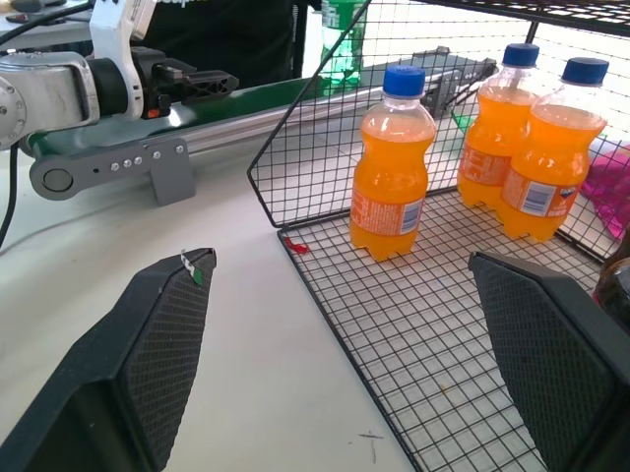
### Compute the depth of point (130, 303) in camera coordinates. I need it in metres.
0.069 metres, roughly.

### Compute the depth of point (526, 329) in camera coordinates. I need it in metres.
0.077 metres, roughly.

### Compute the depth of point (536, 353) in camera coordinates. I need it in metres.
0.073 metres, roughly.

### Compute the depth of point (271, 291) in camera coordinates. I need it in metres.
0.321 metres, roughly.

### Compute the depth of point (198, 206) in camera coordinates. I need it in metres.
0.421 metres, roughly.

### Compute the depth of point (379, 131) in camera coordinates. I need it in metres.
0.291 metres, roughly.

